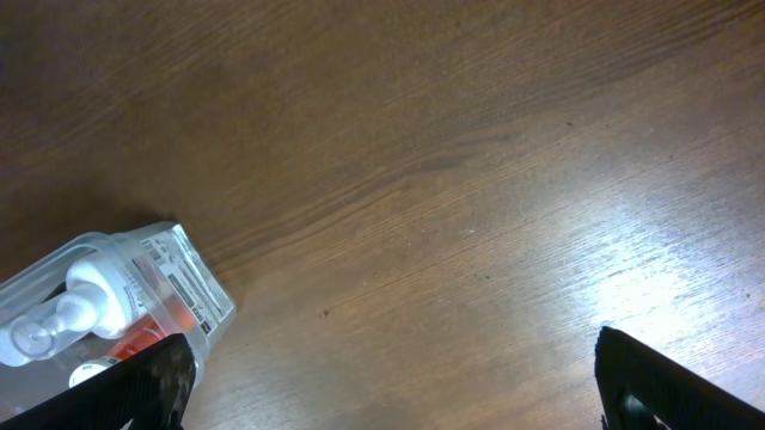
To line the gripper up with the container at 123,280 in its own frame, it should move 6.9 inches left and 3.1 inches down.
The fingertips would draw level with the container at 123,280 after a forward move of 5.8 inches.
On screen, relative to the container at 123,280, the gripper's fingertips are lower.
